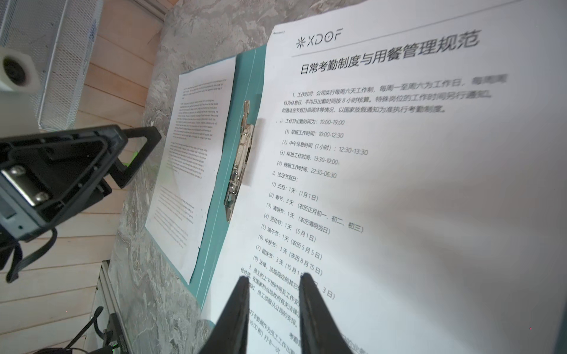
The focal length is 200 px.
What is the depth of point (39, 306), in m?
0.525
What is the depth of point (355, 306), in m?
0.130
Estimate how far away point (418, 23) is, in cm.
13.0
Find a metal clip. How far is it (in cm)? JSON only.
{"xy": [247, 128], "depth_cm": 21.2}
